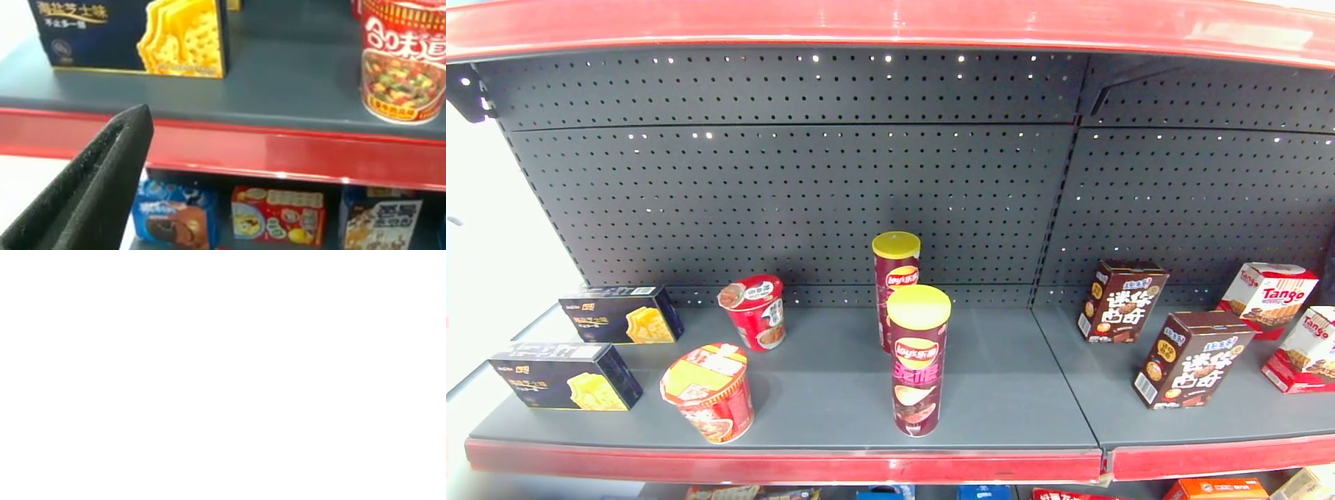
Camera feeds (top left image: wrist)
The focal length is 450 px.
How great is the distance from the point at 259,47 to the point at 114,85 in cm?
13.5

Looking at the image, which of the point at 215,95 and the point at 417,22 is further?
the point at 215,95

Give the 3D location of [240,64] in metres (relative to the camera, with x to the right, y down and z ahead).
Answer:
(0.016, -0.053, 0.405)

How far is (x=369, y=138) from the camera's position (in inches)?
12.73

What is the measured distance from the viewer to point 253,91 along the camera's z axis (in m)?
0.37

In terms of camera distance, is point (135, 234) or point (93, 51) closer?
point (93, 51)

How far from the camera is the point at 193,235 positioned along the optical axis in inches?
27.23

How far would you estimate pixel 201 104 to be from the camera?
1.184 feet

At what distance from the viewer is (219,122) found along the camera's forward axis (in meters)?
0.35

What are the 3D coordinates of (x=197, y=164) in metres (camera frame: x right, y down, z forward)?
(-0.019, 0.032, 0.367)

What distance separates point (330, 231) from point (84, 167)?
62.9cm

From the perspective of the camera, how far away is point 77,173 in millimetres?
105

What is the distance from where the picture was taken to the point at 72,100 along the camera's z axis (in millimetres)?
375

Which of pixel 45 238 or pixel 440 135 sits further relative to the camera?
pixel 440 135

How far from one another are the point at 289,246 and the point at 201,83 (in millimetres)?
381

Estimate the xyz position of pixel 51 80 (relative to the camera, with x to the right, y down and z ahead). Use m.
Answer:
(-0.141, -0.037, 0.401)

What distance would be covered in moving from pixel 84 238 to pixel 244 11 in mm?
429

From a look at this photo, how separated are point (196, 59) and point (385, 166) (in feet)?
0.58

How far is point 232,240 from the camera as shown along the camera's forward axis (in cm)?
70.1

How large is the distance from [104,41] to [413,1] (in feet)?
0.81

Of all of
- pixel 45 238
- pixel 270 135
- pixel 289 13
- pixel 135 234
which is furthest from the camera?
pixel 135 234

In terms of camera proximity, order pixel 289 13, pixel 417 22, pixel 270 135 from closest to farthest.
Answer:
pixel 417 22, pixel 270 135, pixel 289 13

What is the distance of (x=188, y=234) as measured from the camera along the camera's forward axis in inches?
27.30
